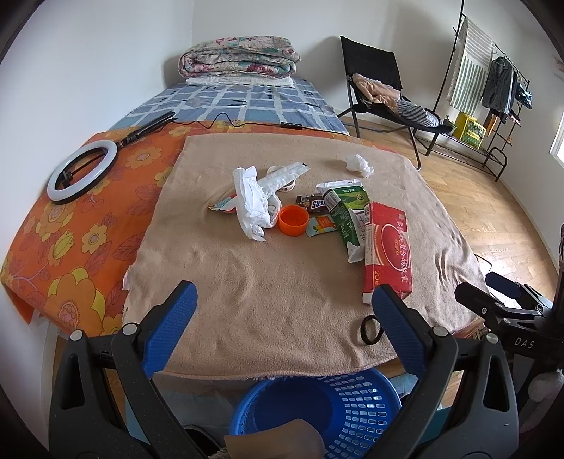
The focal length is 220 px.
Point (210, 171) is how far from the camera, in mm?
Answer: 400
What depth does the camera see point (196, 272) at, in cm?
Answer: 25.8
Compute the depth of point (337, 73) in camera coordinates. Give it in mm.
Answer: 1445
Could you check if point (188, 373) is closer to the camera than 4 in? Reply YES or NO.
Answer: NO
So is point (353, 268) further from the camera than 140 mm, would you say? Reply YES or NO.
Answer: YES
